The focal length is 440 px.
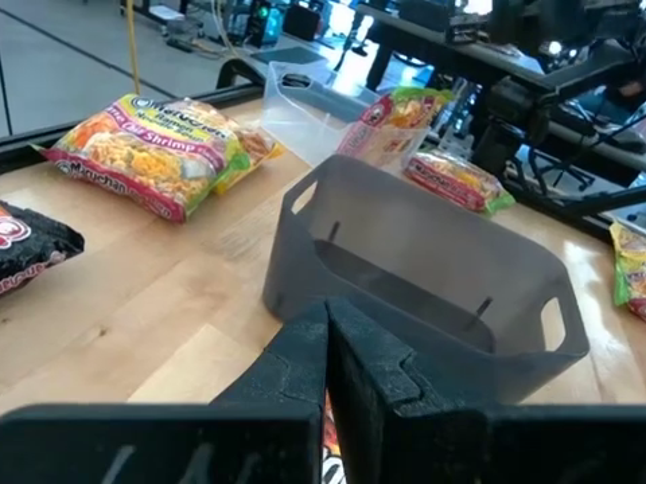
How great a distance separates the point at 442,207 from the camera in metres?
0.366

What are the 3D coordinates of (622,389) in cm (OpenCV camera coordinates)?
(24.7, 12.2, 37.9)

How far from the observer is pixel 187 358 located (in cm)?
24.9

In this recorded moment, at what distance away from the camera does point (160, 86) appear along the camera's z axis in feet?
9.862

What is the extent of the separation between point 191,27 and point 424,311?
4513 millimetres

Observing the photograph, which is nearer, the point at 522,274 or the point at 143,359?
the point at 143,359

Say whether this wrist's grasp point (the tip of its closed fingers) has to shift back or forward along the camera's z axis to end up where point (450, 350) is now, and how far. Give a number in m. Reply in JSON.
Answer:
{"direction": "forward", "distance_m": 0.137}

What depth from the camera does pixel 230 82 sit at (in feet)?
2.271

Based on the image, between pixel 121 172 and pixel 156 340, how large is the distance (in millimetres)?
146

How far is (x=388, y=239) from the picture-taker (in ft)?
1.278

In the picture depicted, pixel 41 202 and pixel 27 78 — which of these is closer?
pixel 41 202

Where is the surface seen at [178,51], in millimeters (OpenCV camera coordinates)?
(-1280, -1682, 3758)

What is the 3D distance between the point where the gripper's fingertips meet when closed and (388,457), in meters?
0.050

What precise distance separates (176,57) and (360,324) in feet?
13.382

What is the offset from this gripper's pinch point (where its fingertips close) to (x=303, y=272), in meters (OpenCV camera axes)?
(-0.013, -0.002, 0.160)

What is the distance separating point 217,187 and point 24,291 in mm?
185

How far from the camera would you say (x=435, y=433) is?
0.047 metres

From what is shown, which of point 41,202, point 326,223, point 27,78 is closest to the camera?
point 41,202

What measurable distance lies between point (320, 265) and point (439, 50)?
3.109ft

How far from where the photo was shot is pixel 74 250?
9.87 inches

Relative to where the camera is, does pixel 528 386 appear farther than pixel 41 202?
No

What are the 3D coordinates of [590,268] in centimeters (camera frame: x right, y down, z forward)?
(33.5, 3.3, 57.5)

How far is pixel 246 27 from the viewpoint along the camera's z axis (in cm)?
454.7

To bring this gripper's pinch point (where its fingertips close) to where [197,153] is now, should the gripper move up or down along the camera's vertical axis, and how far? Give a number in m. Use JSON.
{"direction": "up", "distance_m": 0.094}

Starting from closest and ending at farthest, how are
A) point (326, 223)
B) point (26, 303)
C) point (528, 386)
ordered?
point (26, 303)
point (528, 386)
point (326, 223)

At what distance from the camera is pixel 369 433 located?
0.229 feet

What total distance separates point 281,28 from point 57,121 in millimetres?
3314
